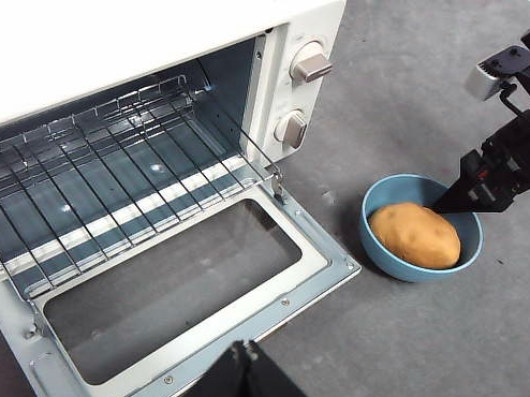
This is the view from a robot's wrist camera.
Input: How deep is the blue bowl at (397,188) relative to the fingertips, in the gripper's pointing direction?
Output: 0.41 m.
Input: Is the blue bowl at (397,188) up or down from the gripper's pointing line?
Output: Down.
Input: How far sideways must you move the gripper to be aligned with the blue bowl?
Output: 0.16 m right.
